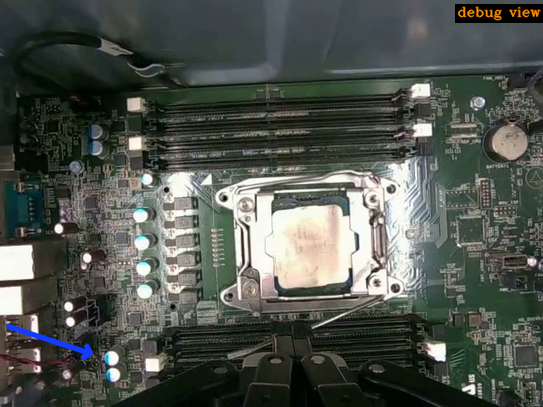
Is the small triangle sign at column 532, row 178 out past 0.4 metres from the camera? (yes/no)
No.

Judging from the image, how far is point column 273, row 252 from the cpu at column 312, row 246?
Approx. 0.022 metres.

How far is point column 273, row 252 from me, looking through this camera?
Approx. 0.184 metres.

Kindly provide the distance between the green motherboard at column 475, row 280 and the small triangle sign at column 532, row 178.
Approx. 0.068 metres.

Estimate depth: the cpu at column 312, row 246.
Approx. 0.184 metres.

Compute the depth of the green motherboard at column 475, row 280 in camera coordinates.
Approx. 0.193 metres.

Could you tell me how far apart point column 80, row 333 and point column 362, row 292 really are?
Approx. 0.162 metres.

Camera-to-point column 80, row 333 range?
Approx. 0.191 metres.

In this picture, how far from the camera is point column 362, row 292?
Approx. 0.186 metres.

